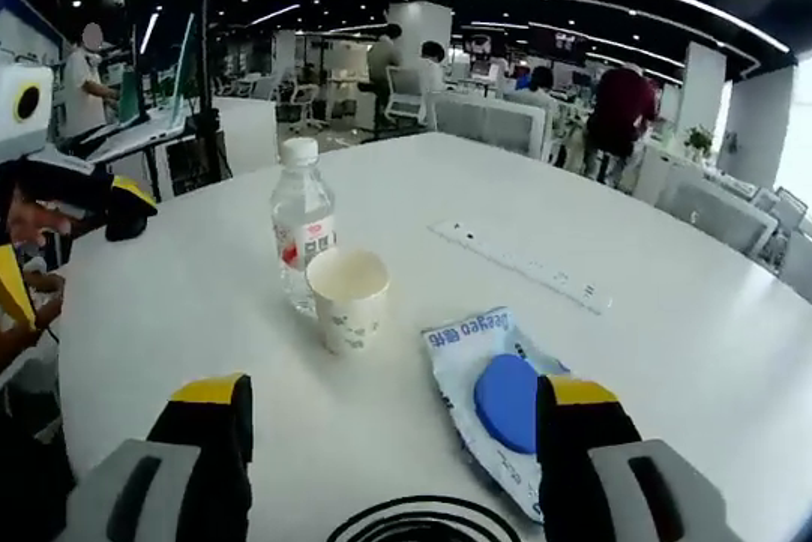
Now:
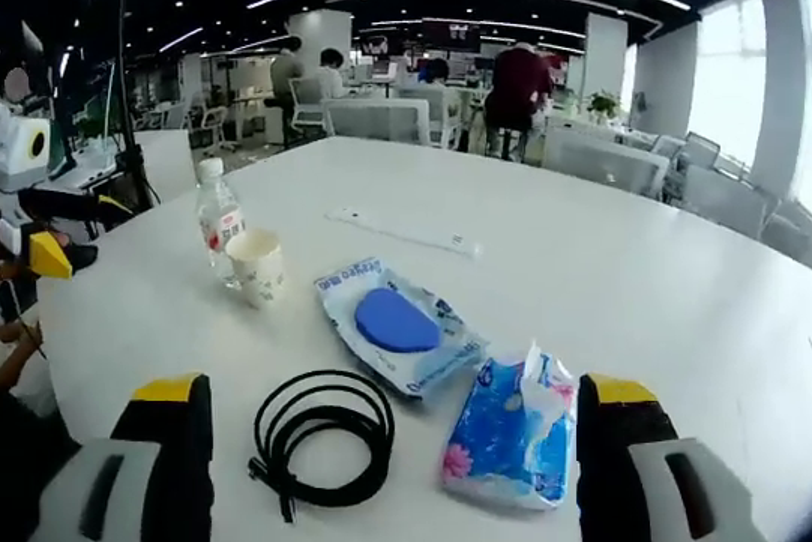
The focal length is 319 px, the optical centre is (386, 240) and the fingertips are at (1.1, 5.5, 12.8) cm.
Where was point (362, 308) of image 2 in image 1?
[484, 383]
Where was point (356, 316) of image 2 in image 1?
[476, 394]
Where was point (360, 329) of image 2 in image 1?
[481, 416]
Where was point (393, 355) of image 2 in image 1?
[520, 458]
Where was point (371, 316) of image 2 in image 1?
[494, 396]
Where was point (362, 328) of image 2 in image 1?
[482, 414]
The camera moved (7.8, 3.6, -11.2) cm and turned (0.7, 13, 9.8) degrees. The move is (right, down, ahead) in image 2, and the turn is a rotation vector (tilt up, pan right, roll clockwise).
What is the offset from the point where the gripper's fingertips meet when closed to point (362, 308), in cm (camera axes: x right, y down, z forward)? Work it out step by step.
Match in image 1: (484, 383)
Lens distortion: too large to triangulate
Depth by eye ≈ 37.7 cm
Right of the camera ≈ -2.9 cm
Down from the camera ≈ 8.2 cm
From the fingertips = (right, down, depth) − fingertips = (-2.9, 8.2, 37.7) − (1.1, 5.5, 12.8) = (-4.0, 2.7, 24.9) cm
Between the fingers? no
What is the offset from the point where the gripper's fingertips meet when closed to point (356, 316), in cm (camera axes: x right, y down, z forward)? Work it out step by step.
Match in image 1: (476, 394)
Lens distortion: too large to triangulate
Depth by eye ≈ 36.6 cm
Right of the camera ≈ -3.6 cm
Down from the camera ≈ 8.9 cm
From the fingertips = (right, down, depth) − fingertips = (-3.6, 8.9, 36.6) − (1.1, 5.5, 12.8) = (-4.7, 3.4, 23.8) cm
Between the fingers? no
